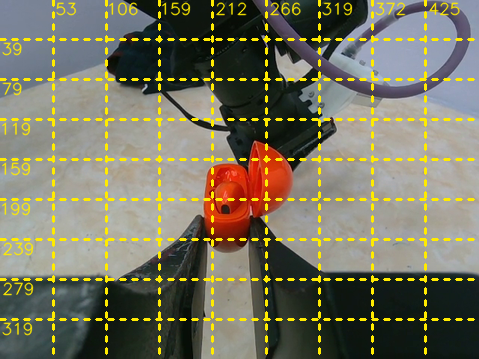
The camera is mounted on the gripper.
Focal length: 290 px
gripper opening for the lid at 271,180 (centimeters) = 2.0
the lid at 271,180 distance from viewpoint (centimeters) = 12.1
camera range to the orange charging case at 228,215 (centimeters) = 12.2
